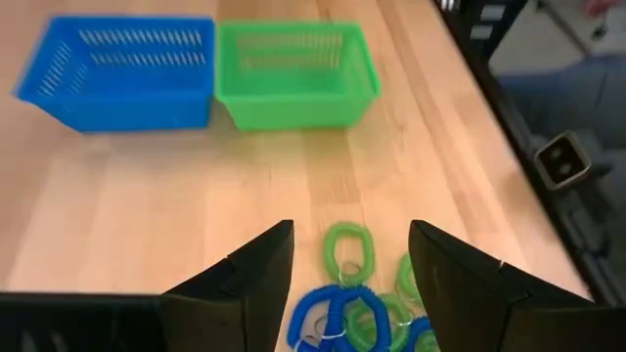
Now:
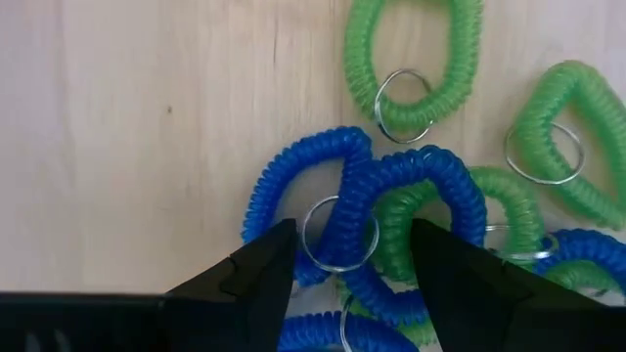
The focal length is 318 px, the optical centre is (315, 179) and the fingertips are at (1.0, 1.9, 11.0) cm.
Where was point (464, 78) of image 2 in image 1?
[371, 263]
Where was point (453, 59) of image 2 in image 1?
[366, 257]
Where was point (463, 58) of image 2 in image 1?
[369, 256]
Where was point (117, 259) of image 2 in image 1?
out of view
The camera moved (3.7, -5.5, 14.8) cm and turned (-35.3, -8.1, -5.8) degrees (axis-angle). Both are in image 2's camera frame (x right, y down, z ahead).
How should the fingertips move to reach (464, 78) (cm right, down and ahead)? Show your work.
Same point in image 1: (371, 263)
Lens distortion: small
With the camera's turn undone = (371, 263) rotated by (35.3, 8.1, 5.8) degrees = (424, 68)
Parallax in x = 424 - 464 = -40 px
Pixels from centre = 424 - 315 = 109 px
Depth = (focal length × move right - pixels from centre × move ahead) / parallax = (318 × 3.7 - 109 × 14.8) / (-40) = (1176.6 - 1613.2) / (-40) = -436.6 / (-40) = 10.9 cm
Right of the camera = (x - centre x) × depth / focal length = (464 - 315) × 10.9 / 318 = 5.1 cm
Down from the camera = (y - centre y) × depth / focal length = (78 - 179) × 10.9 / 318 = -3.5 cm
From the fingertips = (right, down, depth) - fingertips = (5.1, -3.5, 10.9) - (1.0, 1.9, 11.0) = (4.1, -5.4, -0.1) cm
If I closed now, would that point be between the fingertips? no
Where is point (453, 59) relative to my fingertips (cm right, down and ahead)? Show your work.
Same point in image 1: (366, 257)
Lens distortion: small
With the camera's turn undone = (366, 257) rotated by (35.3, 8.1, 5.8) degrees = (420, 61)
Parallax in x = 420 - 453 = -33 px
Pixels from centre = 420 - 315 = 105 px
Depth = (focal length × move right - pixels from centre × move ahead) / parallax = (318 × 3.7 - 105 × 14.8) / (-33) = (1176.6 - 1554) / (-33) = -377.4 / (-33) = 11.4 cm
Right of the camera = (x - centre x) × depth / focal length = (453 - 315) × 11.4 / 318 = 4.9 cm
Down from the camera = (y - centre y) × depth / focal length = (59 - 179) × 11.4 / 318 = -4.3 cm
From the fingertips = (right, down, depth) - fingertips = (4.9, -4.3, 11.4) - (1.0, 1.9, 11.0) = (3.9, -6.2, 0.4) cm
If I closed now, would that point be between the fingertips? no
